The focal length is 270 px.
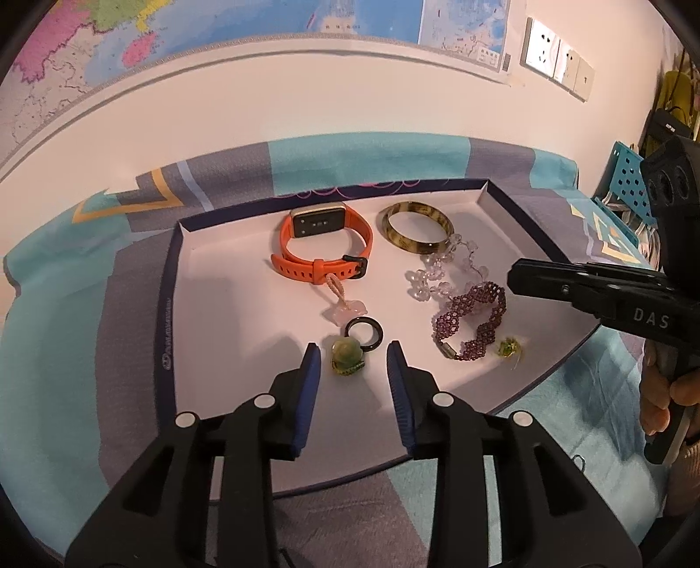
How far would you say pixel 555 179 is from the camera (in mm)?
397

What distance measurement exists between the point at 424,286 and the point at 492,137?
30.3cm

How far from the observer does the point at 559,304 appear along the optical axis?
183 mm

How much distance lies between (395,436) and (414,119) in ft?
1.031

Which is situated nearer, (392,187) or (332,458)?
(332,458)

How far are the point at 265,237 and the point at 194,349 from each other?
0.101 metres

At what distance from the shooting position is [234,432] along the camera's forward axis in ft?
0.199

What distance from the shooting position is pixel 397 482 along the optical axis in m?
0.105

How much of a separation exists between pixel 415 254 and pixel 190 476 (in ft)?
0.636

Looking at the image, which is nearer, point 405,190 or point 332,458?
point 332,458

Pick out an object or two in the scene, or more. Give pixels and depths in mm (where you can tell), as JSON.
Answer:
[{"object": "orange watch", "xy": [324, 245], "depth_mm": 200}, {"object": "green charm", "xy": [346, 356], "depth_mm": 137}, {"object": "purple bracelet", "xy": [470, 321]}, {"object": "tray", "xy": [175, 280], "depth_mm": 148}]

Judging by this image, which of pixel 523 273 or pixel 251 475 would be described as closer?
pixel 251 475

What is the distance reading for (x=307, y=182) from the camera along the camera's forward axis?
263 millimetres

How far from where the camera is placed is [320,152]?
0.817 ft

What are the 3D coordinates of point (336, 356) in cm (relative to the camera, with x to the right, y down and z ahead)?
(-0.8, 3.9, 13.7)

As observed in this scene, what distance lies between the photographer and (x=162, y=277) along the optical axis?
13.4cm

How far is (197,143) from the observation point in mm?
207

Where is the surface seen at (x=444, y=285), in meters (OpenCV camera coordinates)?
(0.066, 0.002, 0.184)
